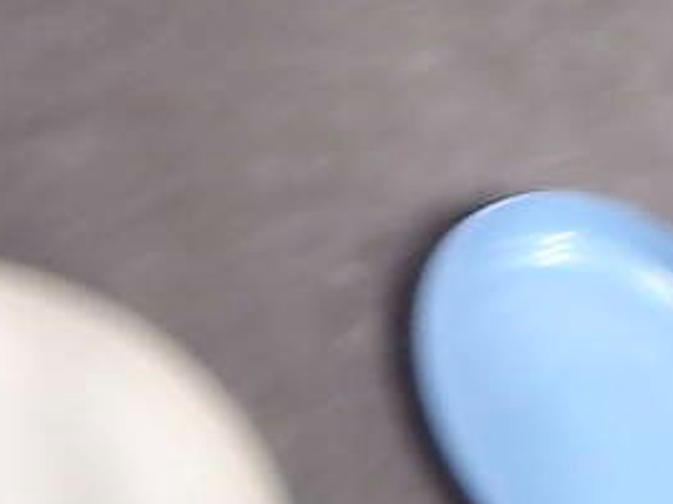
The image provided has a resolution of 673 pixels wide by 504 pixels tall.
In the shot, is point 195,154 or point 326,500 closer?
point 326,500

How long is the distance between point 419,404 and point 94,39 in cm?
19.2

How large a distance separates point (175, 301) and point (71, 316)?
0.050m

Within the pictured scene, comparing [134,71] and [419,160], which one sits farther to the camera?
[419,160]

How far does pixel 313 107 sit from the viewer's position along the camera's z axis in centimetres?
50.7

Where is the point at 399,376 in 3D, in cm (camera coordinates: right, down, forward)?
(2.4, 4.9, 44.5)

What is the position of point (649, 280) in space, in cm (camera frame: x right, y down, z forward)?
(14.5, 1.3, 52.3)

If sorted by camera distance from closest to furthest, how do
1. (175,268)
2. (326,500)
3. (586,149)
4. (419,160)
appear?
(326,500) → (175,268) → (419,160) → (586,149)

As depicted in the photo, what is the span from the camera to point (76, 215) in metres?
0.425

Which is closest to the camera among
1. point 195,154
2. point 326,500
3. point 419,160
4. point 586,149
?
point 326,500

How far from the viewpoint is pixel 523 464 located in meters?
0.440

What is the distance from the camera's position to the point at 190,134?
1.533 ft

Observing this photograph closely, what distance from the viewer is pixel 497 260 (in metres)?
0.487

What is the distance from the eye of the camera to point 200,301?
42.6 cm

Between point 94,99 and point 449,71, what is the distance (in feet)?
0.596

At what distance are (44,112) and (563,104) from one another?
267 mm

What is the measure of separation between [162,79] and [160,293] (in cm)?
10.1

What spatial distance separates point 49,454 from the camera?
37.1 cm

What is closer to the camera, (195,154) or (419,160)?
(195,154)

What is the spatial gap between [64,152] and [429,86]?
0.186 metres

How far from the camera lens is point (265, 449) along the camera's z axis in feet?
1.322

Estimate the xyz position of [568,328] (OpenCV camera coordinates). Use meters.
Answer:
(0.101, 0.033, 0.492)

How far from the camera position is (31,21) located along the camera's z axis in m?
0.465
